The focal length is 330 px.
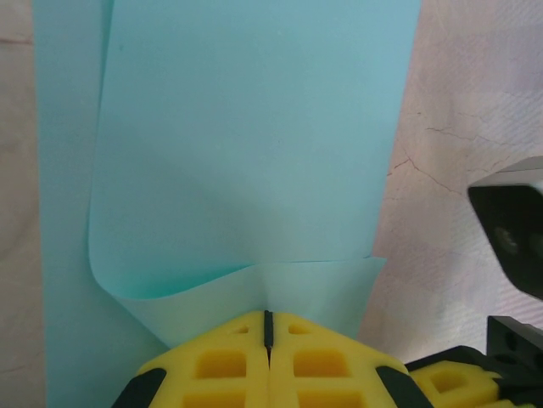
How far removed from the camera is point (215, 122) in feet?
0.24

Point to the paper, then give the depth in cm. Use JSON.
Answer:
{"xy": [254, 128], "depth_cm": 8.0}

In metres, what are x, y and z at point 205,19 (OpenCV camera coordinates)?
(-0.012, -0.037, 0.067)

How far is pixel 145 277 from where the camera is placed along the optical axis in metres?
0.07

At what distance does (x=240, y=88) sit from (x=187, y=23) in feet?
0.06

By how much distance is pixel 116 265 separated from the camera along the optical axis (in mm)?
65

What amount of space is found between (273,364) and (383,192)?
78mm

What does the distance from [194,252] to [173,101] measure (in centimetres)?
3.3

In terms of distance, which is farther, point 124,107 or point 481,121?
point 481,121

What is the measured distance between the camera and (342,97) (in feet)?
0.32

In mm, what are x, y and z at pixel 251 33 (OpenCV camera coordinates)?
(-3, -38, 74)

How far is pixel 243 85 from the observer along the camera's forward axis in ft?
0.25

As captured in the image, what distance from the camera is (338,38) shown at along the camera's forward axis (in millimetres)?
91

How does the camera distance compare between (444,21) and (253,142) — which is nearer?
(253,142)

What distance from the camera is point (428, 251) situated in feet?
0.51

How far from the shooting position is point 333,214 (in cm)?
10.5

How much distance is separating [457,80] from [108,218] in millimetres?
145

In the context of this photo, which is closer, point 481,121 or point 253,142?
point 253,142
